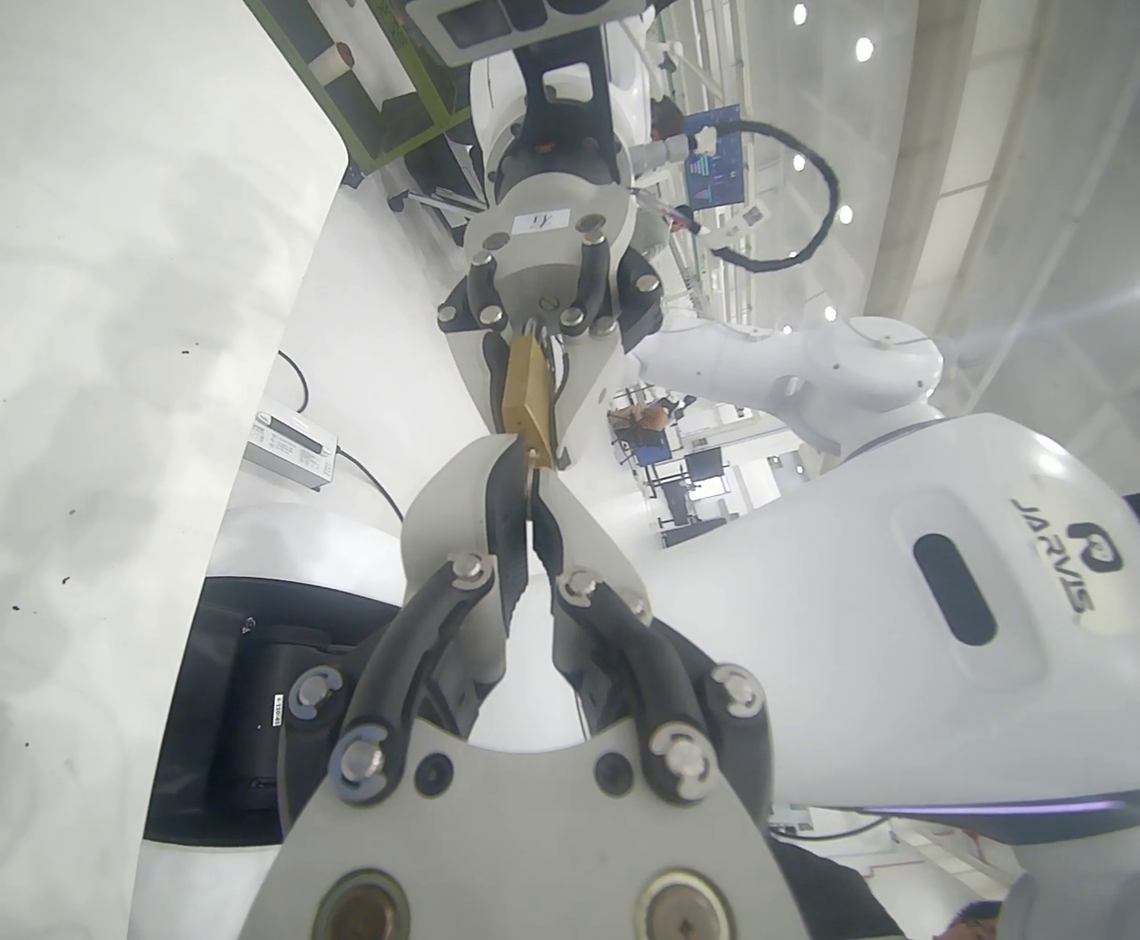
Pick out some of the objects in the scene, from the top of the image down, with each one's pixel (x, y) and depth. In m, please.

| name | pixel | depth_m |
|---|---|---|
| green metal frame | [406, 126] | 1.431 |
| white power adapter box | [280, 441] | 0.927 |
| computer monitor | [703, 465] | 5.424 |

